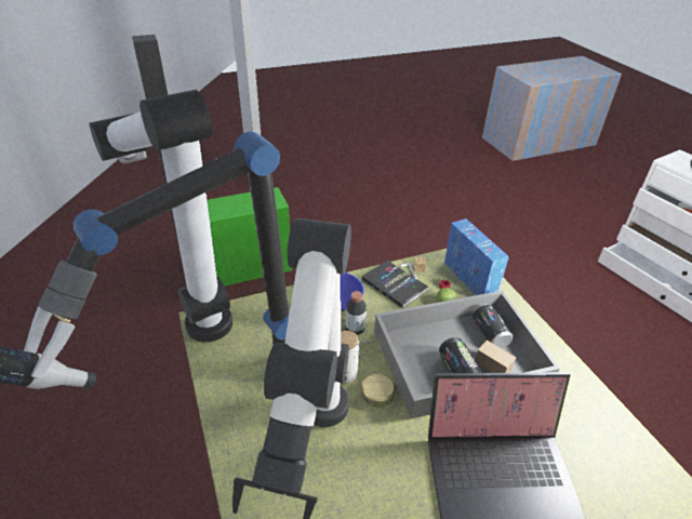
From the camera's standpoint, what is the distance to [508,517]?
1094mm

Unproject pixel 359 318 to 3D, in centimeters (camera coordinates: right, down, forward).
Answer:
(3.8, 16.5, 145.6)

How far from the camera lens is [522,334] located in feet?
4.791

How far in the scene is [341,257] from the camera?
2.884ft

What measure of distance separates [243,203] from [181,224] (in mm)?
1483

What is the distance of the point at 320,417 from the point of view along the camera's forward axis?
4.076ft

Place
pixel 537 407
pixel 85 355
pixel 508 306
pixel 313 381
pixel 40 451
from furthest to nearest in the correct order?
1. pixel 85 355
2. pixel 40 451
3. pixel 508 306
4. pixel 537 407
5. pixel 313 381

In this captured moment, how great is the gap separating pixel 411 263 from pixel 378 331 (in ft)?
1.241

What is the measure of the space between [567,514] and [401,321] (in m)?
0.618

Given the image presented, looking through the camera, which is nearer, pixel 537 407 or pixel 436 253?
pixel 537 407

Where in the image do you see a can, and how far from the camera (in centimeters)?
(492,325), 145.1 centimeters

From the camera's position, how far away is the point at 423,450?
4.008 ft

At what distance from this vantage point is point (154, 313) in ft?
8.697

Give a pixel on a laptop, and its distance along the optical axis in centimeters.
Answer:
(500, 447), 121.9 centimeters

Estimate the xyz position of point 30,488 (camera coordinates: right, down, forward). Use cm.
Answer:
(-117.6, 85.3, 193.5)

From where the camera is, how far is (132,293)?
108.57 inches

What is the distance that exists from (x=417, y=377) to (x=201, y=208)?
0.705 metres

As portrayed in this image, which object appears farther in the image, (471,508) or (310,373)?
(471,508)

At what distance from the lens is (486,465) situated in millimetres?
1182

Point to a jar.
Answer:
(457, 357)
